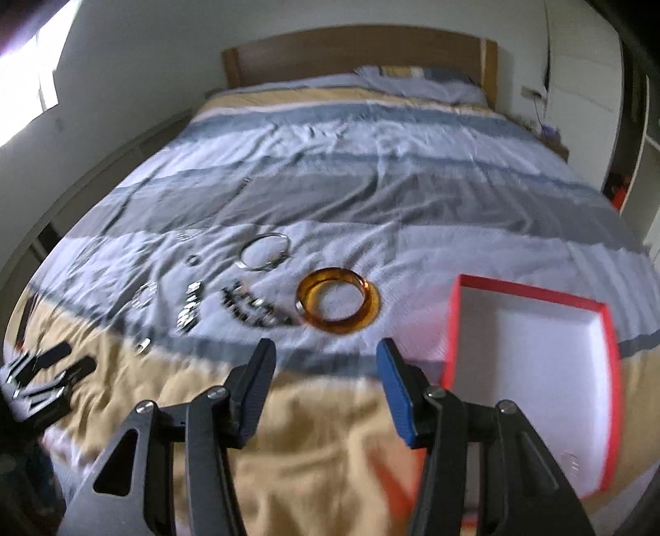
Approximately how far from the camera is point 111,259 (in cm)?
35.1

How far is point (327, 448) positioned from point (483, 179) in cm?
48.9

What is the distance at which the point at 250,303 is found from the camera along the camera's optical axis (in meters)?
0.255

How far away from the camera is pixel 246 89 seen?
115.7cm

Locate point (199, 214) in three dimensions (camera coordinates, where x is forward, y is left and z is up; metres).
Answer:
(0.398, 0.224, 0.112)

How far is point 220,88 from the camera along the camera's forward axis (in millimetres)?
1410

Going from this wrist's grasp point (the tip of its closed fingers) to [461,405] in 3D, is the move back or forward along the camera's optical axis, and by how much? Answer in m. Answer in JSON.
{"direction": "back", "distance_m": 0.064}

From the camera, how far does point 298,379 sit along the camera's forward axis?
19.6cm

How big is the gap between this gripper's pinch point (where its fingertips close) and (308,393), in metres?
0.080

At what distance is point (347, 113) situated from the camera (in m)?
0.785

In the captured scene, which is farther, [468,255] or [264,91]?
[264,91]

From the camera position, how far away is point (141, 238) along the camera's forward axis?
1.225 feet

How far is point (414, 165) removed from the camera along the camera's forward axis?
1.434 feet

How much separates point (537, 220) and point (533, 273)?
138mm

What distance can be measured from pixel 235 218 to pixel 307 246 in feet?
0.467

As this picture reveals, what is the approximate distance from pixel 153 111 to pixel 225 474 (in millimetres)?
2076

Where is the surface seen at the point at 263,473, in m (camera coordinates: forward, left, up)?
(0.143, 0.047, -0.146)

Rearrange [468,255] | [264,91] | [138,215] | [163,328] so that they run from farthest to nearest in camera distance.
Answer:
[264,91], [138,215], [468,255], [163,328]

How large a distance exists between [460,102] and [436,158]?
0.957 metres

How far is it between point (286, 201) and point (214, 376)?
277 millimetres

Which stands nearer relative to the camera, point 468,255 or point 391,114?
point 468,255

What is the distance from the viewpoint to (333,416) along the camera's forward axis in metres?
0.174

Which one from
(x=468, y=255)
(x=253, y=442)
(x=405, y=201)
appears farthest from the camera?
(x=405, y=201)

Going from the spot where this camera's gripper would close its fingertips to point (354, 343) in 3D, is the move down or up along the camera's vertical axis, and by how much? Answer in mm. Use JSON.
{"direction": "down", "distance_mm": 21}

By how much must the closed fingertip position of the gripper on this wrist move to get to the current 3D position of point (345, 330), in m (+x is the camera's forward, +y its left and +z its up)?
(0.097, -0.016, -0.011)

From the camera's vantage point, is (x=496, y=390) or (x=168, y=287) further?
(x=168, y=287)

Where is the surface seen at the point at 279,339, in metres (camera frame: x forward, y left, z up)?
(0.224, 0.043, -0.056)
